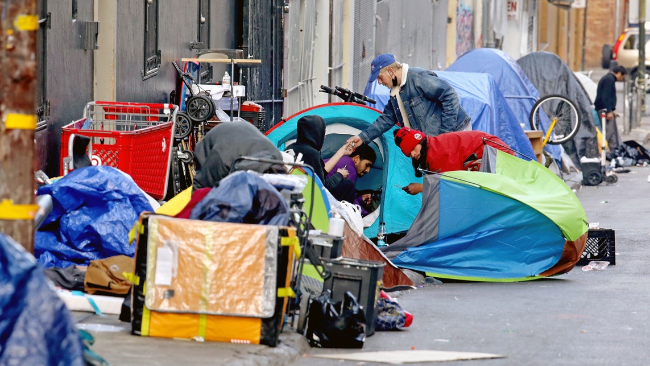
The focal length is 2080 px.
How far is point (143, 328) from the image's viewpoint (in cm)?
1067

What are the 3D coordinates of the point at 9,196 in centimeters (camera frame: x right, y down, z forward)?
(-128, 5, 841)

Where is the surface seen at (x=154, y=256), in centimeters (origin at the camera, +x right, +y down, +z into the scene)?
(-86, 37, 1051)

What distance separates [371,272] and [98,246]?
8.00 feet

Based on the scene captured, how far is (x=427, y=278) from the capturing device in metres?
16.7

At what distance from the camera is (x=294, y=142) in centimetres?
2034

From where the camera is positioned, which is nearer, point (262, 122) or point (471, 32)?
point (262, 122)

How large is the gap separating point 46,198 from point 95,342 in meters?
1.07

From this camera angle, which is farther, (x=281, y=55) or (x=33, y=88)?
(x=281, y=55)

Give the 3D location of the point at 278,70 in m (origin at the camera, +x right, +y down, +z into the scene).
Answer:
(-0.61, -1.47, 27.16)

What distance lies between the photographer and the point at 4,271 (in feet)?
26.6

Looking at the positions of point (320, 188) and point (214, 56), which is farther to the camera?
point (214, 56)

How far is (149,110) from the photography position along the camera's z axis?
55.1ft

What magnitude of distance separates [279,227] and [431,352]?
4.37 ft

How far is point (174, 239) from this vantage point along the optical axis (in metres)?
10.5

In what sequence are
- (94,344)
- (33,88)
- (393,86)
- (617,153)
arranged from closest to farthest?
(33,88) < (94,344) < (393,86) < (617,153)

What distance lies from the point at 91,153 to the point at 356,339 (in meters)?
3.99

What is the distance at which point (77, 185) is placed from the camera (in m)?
13.3

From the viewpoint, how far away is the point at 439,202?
16545mm

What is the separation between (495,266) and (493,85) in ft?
38.5

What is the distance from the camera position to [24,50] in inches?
325

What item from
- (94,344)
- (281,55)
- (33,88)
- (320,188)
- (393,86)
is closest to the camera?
(33,88)

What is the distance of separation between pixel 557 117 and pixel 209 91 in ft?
45.1
